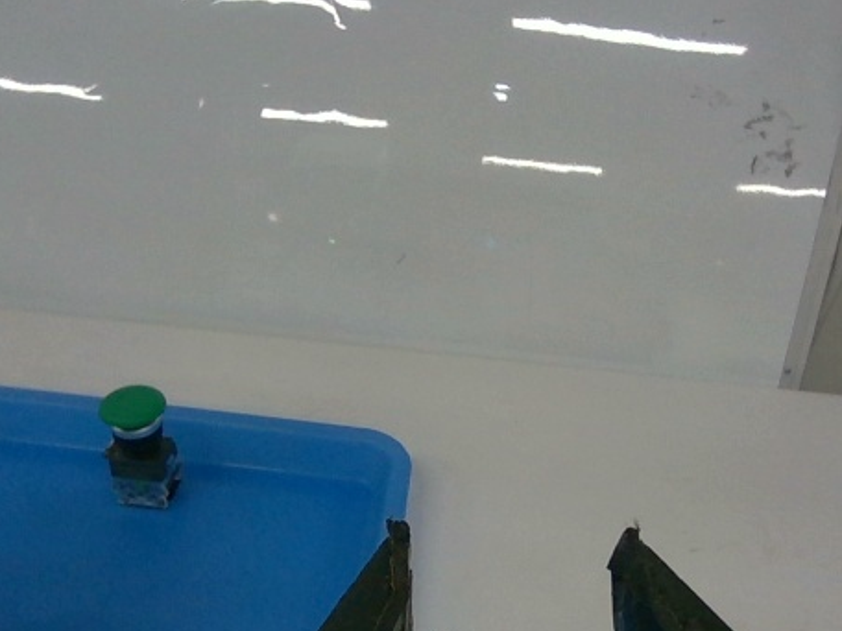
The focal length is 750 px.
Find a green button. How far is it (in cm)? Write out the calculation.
Location: (128, 408)
Endpoints: (100, 408), (165, 408)
Span in the image = 165 - 100 = 65 px
Actual span ≈ 3.7 cm
Depth = focal length × actual span / span in the image = 750 × 3.7 / 65 = 42.7 cm
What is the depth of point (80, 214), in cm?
63.6
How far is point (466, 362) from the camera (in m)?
0.657
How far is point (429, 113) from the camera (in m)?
0.606
